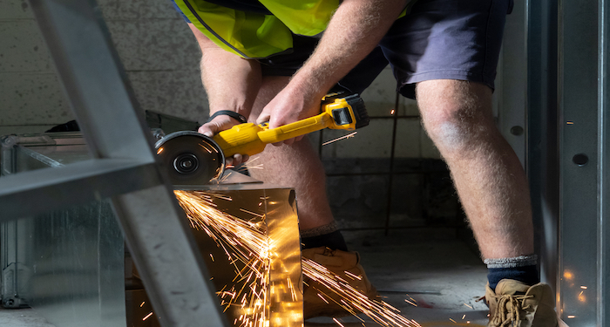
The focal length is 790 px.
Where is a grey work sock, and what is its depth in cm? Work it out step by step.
Location: (512, 269)
Opposite edges: (488, 271), (537, 269)
Apparent span = √((537 - 488)² + (271 - 269)²) = 49 px
Physical span ≈ 8.7 cm
Distance from the camera = focal length × physical span / apparent span = 790 × 8.7 / 49 = 140.3 cm
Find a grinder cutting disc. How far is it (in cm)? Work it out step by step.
Location: (190, 158)
Opposite edges: (155, 145), (223, 169)
Apparent span = √((223 - 155)² + (169 - 145)²) = 72 px
Physical span ≈ 12.6 cm
Distance from the camera = focal length × physical span / apparent span = 790 × 12.6 / 72 = 138.2 cm
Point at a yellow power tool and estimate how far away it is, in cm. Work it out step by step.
Location: (249, 140)
Opposite edges: (164, 163), (364, 107)
Apparent span = √((364 - 164)² + (163 - 107)²) = 208 px
Physical span ≈ 37.1 cm
Distance from the camera = focal length × physical span / apparent span = 790 × 37.1 / 208 = 140.9 cm
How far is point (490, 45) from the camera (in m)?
1.393
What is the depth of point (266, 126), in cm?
143.6
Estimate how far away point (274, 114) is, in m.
1.422
